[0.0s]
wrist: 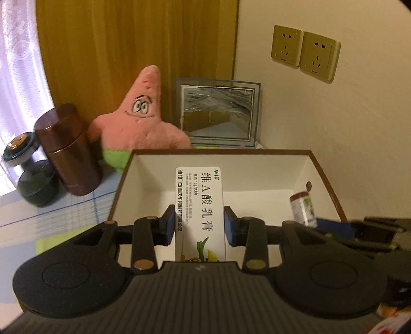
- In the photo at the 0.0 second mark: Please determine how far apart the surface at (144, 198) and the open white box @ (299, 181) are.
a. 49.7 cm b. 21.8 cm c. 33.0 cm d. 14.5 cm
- c
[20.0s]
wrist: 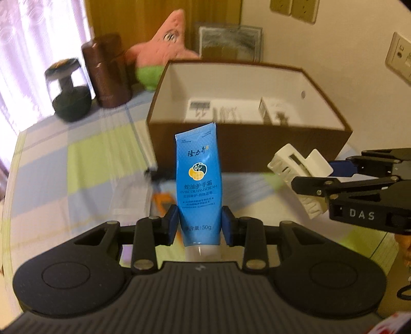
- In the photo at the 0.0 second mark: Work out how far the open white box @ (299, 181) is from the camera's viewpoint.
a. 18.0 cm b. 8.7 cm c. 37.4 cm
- c
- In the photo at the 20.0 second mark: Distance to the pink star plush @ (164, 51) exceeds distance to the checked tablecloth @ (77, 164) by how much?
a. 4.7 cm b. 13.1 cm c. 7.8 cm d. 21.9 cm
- c
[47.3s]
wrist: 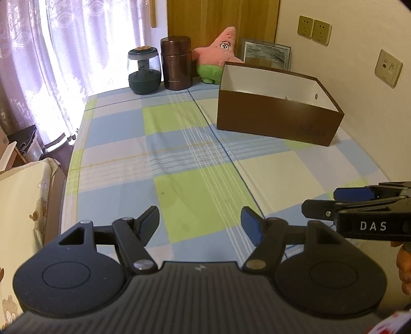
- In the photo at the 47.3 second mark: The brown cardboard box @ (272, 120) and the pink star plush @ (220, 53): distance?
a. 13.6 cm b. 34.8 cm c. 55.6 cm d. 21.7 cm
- b
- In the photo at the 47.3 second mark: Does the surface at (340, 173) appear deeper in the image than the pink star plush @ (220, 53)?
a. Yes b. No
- b
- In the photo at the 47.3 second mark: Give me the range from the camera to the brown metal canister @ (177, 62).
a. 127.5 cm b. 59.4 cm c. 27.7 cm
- b
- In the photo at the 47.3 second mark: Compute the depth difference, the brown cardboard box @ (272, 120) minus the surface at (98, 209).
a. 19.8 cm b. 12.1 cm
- b
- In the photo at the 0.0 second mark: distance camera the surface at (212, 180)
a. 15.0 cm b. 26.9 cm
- a
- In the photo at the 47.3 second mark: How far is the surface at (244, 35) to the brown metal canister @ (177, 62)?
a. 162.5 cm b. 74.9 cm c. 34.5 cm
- c
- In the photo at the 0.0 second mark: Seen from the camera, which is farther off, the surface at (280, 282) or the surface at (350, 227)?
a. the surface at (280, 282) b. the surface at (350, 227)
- b
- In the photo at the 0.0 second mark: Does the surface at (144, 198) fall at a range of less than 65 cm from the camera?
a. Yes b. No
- a
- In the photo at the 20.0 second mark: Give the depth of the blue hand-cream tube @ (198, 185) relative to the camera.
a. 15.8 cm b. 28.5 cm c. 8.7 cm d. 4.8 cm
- a
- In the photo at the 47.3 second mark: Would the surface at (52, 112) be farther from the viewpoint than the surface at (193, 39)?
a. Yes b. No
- a
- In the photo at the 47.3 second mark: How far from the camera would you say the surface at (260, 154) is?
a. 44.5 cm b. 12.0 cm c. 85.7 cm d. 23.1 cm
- a
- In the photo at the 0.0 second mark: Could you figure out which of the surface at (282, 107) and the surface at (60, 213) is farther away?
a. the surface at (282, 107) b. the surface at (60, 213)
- a
